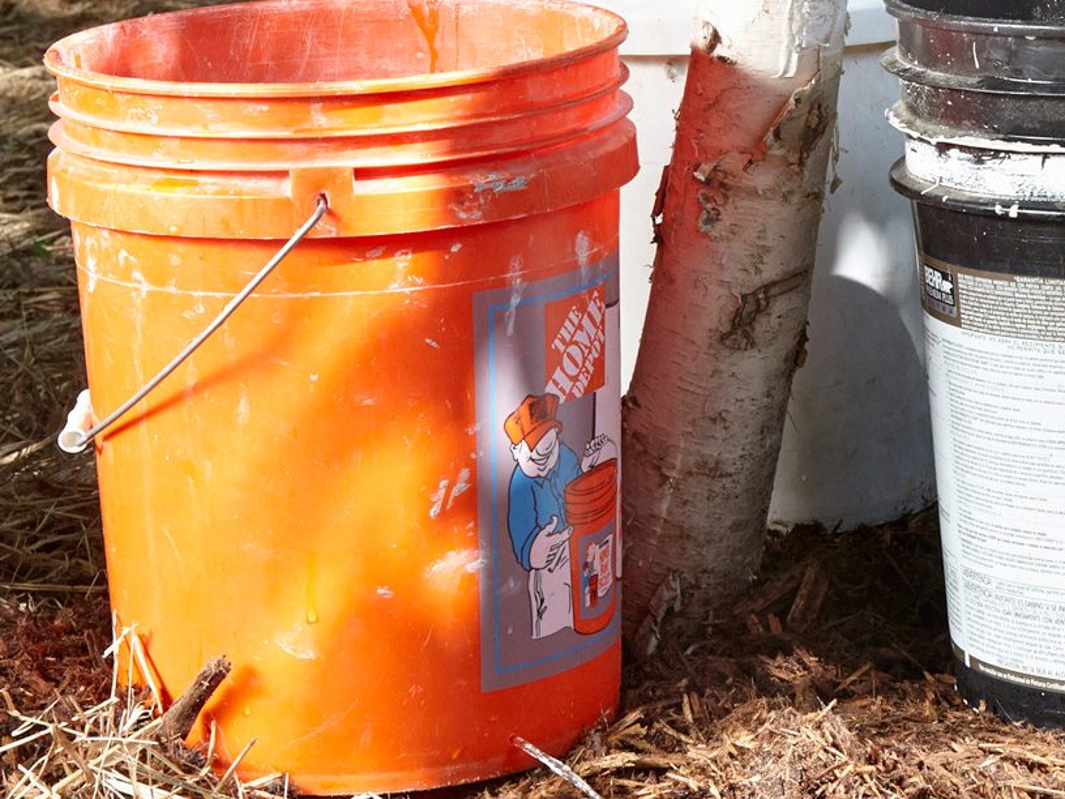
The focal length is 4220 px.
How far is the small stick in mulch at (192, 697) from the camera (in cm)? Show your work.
Endpoints: (222, 655), (167, 738)
Actual size ≈ 5.0 cm
Size in pixels = √((222 - 167)² + (738 - 655)²) = 100 px
Distance from the camera = focal length · actual size / size in pixels = 4220 · 5.0 / 100 = 211.0 cm
